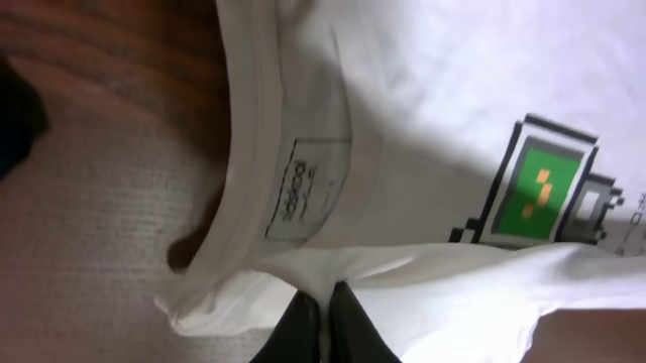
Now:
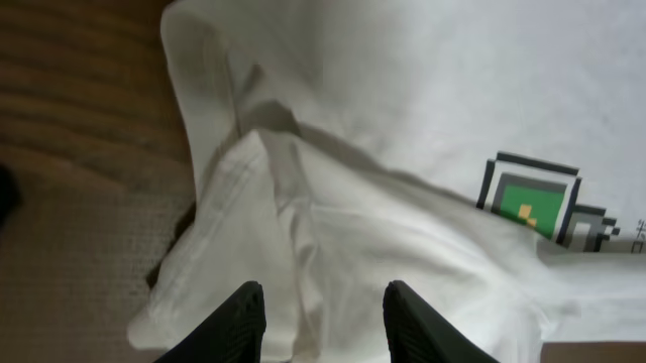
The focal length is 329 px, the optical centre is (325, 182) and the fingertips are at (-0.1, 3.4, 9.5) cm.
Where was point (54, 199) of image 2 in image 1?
[83, 125]
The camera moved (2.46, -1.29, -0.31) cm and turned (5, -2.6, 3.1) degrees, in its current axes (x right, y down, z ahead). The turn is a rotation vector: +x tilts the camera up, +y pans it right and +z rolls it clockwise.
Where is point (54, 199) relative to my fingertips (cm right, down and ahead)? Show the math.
Match in image 1: (83, 125)
Lens distortion: small
Without the rotation = (83, 125) rotated by (-5, 2.6, -3.1) degrees = (106, 168)
Shift in x = 106 - 54 = 52 px
Pixels from centre = 106 - 325 = -219 px
Depth = (focal length * move right - pixels from centre * move ahead) / shift = (329 * 2.46 - (-219) * (-0.31)) / 52 = (809.34 - 67.89) / 52 = 741.45 / 52 = 14.3 cm
Right of the camera: about -12.0 cm
Down from the camera: about 0.7 cm
From the fingertips = (right, down, depth) - fingertips = (-12.0, 0.7, 14.3) - (-0.1, 3.4, 9.5) = (-11.9, -2.7, 4.8) cm
Between the fingers? no
